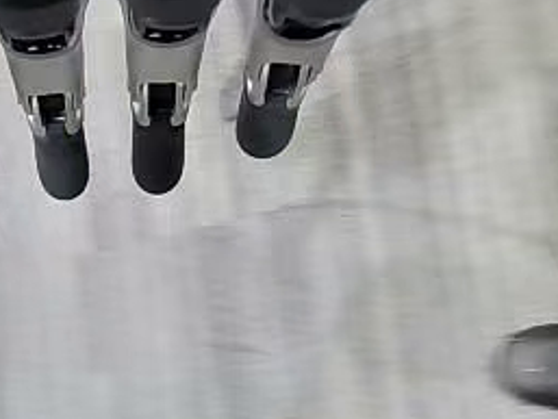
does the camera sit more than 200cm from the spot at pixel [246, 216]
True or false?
false
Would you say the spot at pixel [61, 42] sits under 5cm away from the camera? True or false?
false
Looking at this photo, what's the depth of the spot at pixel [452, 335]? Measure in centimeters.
The spot at pixel [452, 335] sits about 68.6cm away.
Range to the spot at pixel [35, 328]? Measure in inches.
Around 28.7in.
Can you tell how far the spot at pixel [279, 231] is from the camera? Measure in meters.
Looks like 0.719m.
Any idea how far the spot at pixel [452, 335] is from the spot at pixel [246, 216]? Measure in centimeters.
Close to 22.3cm.
